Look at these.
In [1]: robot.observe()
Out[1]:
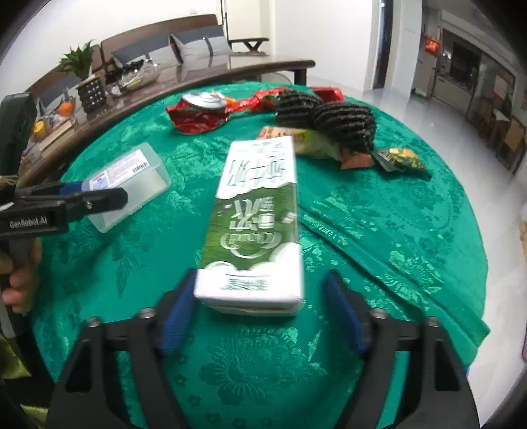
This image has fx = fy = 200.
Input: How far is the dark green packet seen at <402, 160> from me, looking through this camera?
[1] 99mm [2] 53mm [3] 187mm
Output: 3
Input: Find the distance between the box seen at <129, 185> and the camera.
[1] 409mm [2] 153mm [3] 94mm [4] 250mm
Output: 2
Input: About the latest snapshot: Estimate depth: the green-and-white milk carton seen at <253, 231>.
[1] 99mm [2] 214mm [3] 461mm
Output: 1
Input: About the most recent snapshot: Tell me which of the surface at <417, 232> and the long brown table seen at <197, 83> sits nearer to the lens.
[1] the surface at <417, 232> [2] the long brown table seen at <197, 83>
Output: 1
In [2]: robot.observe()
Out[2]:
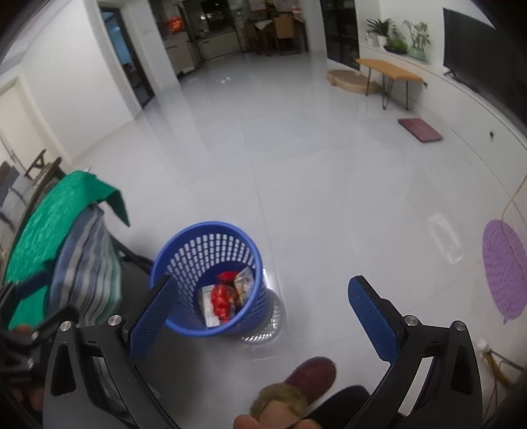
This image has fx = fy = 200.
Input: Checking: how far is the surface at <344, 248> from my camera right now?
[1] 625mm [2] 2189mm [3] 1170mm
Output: 1
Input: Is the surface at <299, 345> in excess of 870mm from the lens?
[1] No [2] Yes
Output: 1
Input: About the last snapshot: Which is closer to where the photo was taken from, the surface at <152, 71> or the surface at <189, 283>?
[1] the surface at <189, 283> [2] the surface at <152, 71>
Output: 1
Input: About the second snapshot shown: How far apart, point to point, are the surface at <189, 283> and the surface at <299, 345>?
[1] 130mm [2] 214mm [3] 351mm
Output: 3
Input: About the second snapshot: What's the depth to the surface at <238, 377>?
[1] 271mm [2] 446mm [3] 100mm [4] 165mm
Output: 2
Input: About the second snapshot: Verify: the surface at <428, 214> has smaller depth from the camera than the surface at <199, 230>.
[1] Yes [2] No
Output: 2
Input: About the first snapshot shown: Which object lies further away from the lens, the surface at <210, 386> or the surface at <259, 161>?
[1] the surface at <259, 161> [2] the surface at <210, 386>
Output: 1
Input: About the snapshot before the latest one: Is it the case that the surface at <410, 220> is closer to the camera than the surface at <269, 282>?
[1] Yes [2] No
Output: 2
